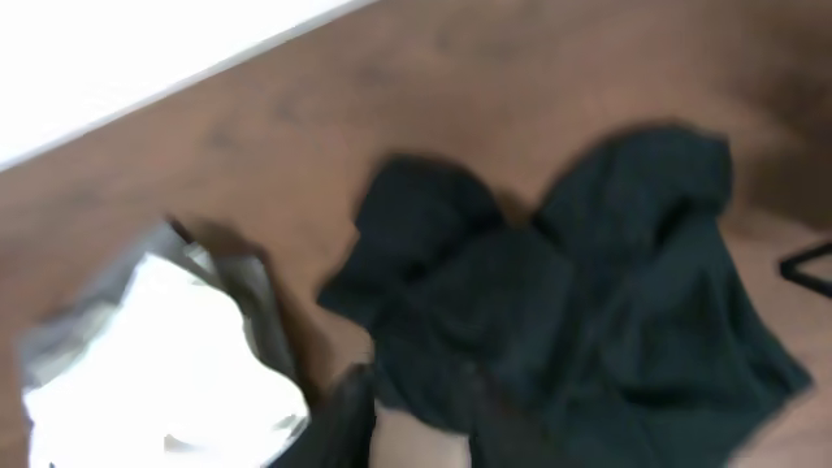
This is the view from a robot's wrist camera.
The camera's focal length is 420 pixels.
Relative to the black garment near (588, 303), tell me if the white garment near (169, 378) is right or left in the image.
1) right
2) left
2

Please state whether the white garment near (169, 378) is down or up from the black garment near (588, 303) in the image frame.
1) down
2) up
1

